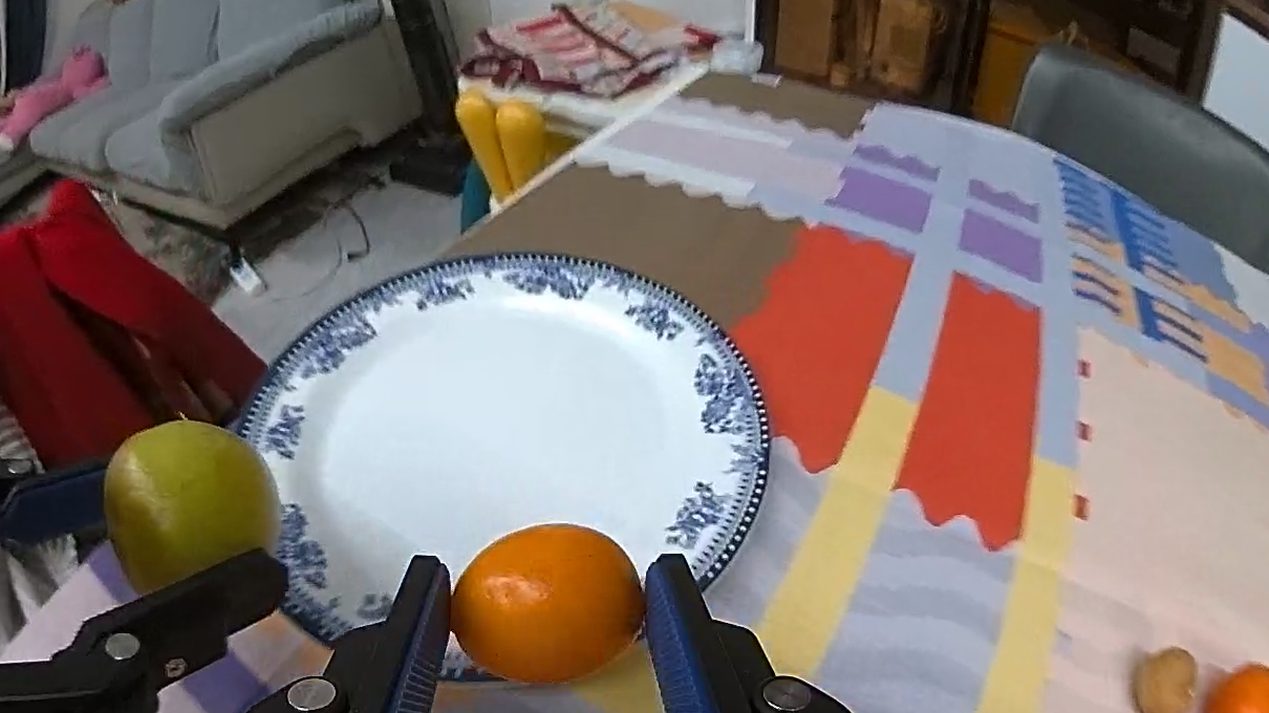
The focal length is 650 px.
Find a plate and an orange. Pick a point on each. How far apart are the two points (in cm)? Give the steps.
Plate: pixel (475, 398), depth ≈ 27.4 cm
Orange: pixel (545, 606), depth ≈ 11.4 cm
Gap across the image ≈ 4.9 cm
Depth gap = 27.4 - 11.4 = 16.0 cm
Straight-line distance = √(gap across the image² + depth gap²) = √(4.9² + 16.0²) = 16.7 cm
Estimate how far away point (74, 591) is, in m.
0.215
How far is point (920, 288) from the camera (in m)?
0.307
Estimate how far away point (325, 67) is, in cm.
159.0
